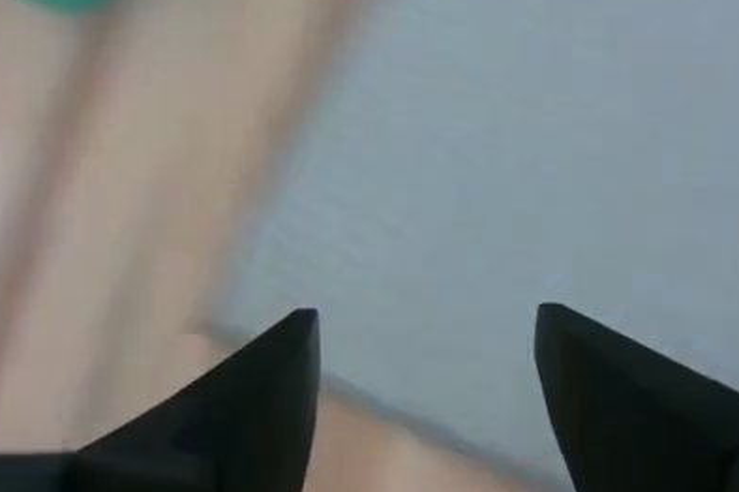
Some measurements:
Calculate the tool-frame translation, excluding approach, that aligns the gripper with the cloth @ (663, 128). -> Move 8.1cm right and 2.0cm up.
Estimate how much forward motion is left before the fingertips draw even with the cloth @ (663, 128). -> Around 9.1cm forward.
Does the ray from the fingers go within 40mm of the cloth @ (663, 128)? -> no
